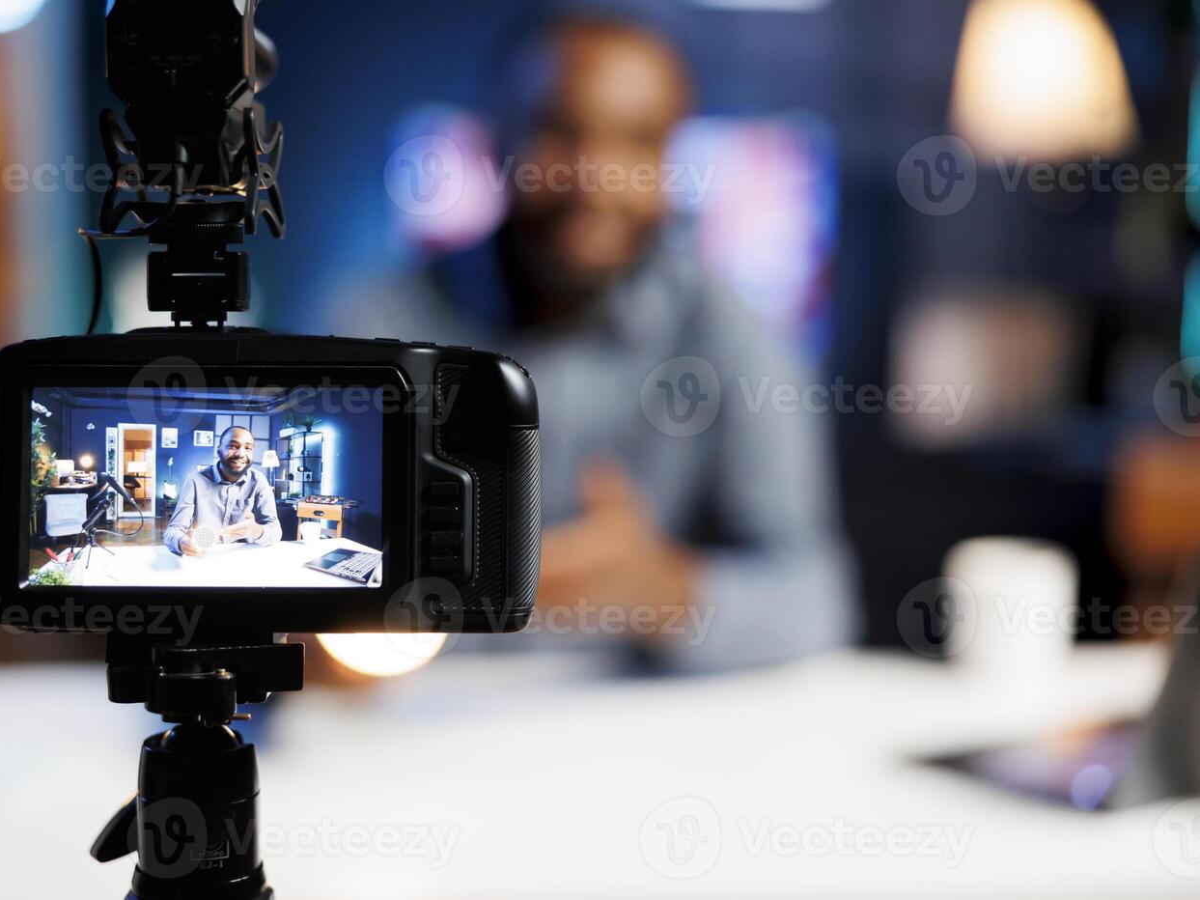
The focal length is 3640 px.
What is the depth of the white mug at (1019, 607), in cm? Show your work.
Endpoints: (1008, 537), (1008, 677)
Physical size ≈ 7.2 cm
Size in pixels = 677 − 537 = 140 px
Distance = focal length × physical size / size in pixels = 3640 × 7.2 / 140 = 187.2 cm
